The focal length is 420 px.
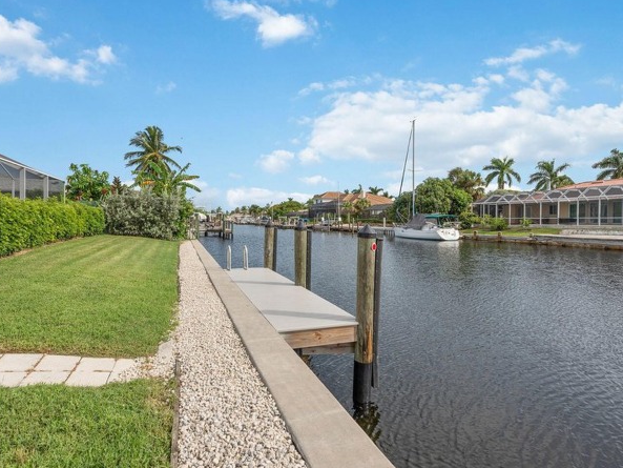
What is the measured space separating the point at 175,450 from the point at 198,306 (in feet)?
17.7

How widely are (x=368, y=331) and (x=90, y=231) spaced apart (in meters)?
23.0

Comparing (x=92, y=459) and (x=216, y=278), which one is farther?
(x=216, y=278)

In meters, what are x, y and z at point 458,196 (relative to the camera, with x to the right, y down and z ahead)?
(19.57, -5.07, 57.00)

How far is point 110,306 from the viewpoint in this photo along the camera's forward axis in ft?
24.7

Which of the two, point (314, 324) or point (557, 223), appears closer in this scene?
point (314, 324)

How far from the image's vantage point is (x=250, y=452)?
3.31m

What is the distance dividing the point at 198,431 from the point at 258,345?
2338mm

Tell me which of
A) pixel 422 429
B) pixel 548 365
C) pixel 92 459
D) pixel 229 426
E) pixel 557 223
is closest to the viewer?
pixel 92 459

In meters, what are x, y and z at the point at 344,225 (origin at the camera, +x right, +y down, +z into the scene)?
(5.31, -1.41, 70.54)

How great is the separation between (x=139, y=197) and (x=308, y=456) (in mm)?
27912

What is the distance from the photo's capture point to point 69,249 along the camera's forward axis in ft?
50.2

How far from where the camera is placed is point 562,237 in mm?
34938

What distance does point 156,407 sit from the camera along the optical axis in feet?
13.1

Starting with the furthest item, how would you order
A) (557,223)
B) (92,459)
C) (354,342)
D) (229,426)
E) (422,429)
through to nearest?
(557,223) → (354,342) → (422,429) → (229,426) → (92,459)

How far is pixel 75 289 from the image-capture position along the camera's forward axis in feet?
27.3

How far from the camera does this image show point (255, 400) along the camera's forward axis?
14.0ft

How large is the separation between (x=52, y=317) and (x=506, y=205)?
58.8 metres

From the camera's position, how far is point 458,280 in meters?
18.6

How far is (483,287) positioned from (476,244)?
2186 cm

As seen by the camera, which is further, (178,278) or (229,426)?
(178,278)

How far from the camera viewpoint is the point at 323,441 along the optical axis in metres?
3.46

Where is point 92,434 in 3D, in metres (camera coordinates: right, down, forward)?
(-1.77, 1.62, 3.34)
